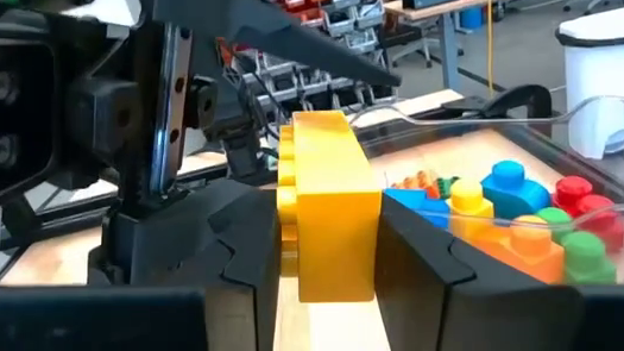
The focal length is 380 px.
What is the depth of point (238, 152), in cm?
55.9
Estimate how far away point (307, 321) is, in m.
0.335
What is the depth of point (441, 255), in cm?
6.6
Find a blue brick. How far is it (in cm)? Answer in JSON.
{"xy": [517, 195], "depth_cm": 34.1}
